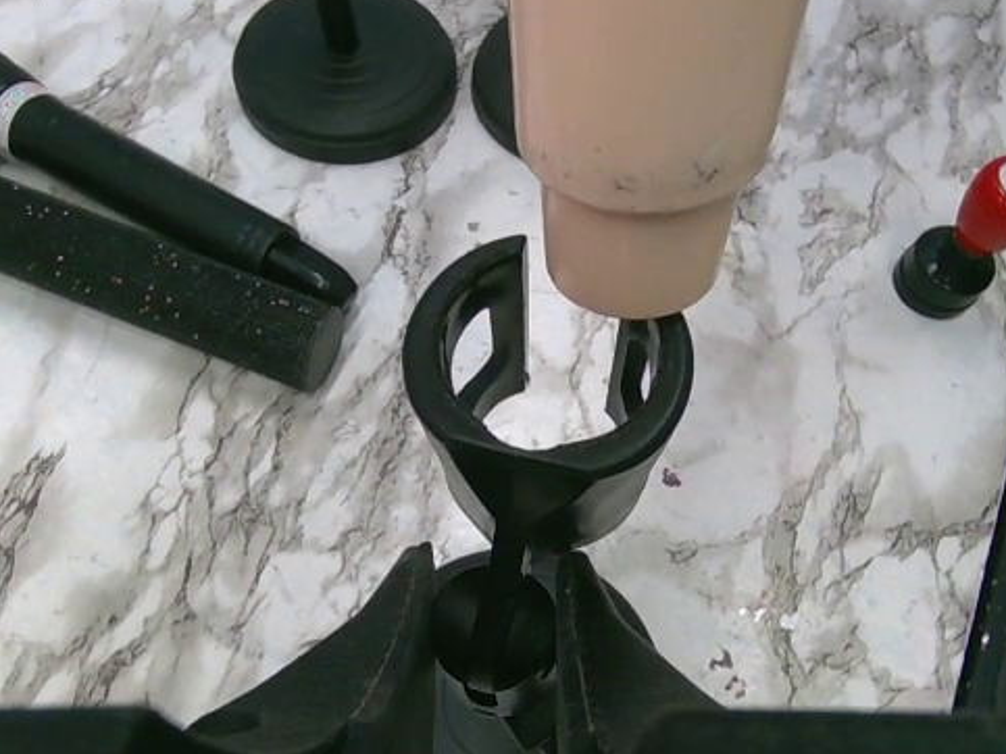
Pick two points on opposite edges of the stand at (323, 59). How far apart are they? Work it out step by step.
True span ≈ 11.2 cm
Endpoints: (252, 17), (436, 127)
Span in the image = √((436 - 252)² + (127 - 17)²) = 214 px
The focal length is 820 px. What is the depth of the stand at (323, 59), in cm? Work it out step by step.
Depth = focal length × true span / span in the image = 820 × 11.2 / 214 = 42.9 cm
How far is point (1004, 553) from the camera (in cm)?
35.4
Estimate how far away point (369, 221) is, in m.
0.39
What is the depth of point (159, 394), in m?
0.35
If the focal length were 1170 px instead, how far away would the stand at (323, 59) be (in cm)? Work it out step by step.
Depth = focal length × true span / span in the image = 1170 × 11.2 / 214 = 61.2 cm
